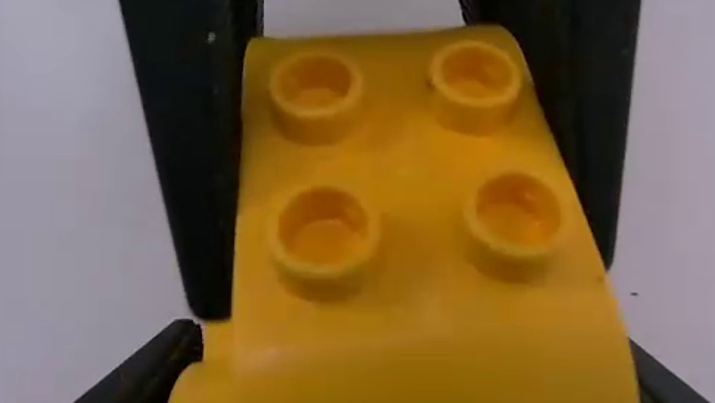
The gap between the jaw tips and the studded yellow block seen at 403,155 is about 48 mm.
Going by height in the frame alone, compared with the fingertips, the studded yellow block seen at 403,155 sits higher.
